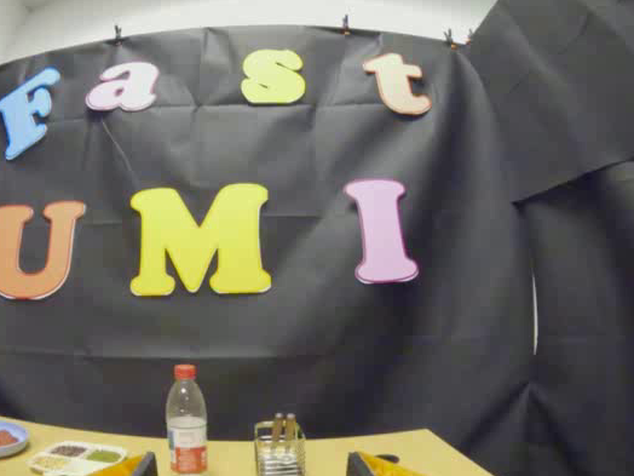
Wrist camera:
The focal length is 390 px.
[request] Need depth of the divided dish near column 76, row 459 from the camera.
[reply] 46.2 cm
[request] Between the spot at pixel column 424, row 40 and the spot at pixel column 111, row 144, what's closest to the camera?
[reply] the spot at pixel column 111, row 144
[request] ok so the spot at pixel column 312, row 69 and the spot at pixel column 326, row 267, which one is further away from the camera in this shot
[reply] the spot at pixel column 312, row 69
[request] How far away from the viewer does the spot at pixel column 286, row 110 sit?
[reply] 108.1 cm
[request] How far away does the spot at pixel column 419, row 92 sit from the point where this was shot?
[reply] 113.6 cm
